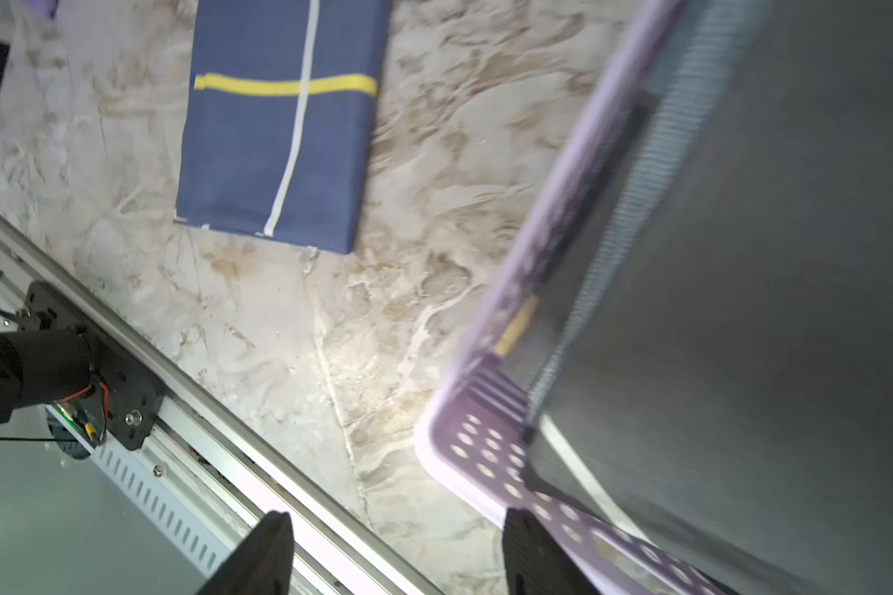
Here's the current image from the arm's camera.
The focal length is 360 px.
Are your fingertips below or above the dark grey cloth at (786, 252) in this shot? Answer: below
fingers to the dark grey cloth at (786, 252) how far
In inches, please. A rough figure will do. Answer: about 7 inches
